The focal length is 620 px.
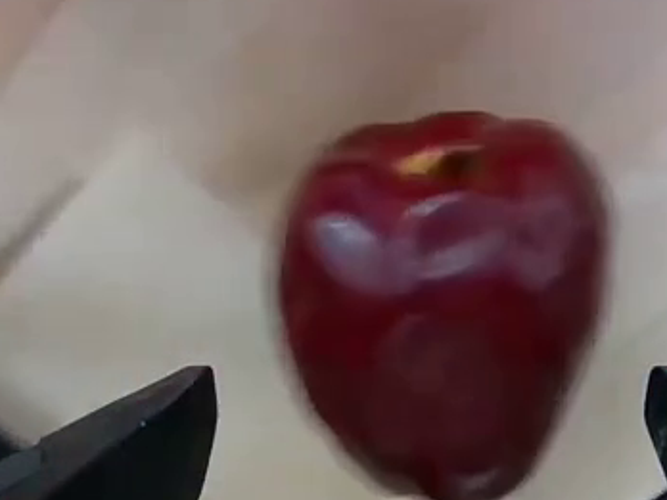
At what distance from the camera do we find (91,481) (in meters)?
0.070

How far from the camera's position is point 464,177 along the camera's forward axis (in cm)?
10.9

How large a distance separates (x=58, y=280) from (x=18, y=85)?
5.1 centimetres

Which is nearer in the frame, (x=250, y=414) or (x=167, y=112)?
(x=167, y=112)

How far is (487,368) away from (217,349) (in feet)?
0.308

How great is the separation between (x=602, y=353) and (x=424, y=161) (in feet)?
0.305

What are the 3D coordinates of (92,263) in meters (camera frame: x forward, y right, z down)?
(0.172, -0.064, 0.004)

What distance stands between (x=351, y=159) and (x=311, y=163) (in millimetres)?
40

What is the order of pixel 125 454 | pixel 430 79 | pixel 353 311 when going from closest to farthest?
pixel 125 454 < pixel 353 311 < pixel 430 79

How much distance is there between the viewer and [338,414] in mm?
118

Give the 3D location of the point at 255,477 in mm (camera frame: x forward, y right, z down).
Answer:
(193, -24, 72)

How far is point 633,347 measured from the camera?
6.59 inches

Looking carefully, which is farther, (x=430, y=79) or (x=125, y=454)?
(x=430, y=79)

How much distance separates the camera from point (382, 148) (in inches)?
4.71

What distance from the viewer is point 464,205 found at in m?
0.104

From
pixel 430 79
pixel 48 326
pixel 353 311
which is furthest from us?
pixel 48 326

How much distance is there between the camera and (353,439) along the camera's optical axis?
0.119 m

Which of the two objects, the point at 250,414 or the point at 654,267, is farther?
the point at 250,414

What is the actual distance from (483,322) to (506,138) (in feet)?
0.124

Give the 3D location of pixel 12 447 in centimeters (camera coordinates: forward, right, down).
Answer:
(19.1, -9.7, 6.0)

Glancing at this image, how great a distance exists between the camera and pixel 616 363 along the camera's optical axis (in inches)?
6.67

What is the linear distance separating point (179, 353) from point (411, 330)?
0.315 feet

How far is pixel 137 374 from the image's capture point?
0.600 ft
